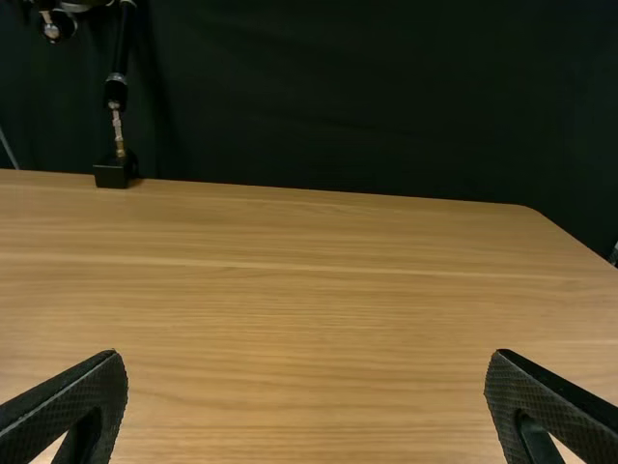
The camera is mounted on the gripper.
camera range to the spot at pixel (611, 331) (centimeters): 38.2
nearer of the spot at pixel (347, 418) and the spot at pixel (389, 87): spot at pixel (347, 418)
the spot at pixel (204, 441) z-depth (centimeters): 24.0
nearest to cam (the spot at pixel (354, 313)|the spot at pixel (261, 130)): spot at pixel (354, 313)
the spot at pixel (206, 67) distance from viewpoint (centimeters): 62.3
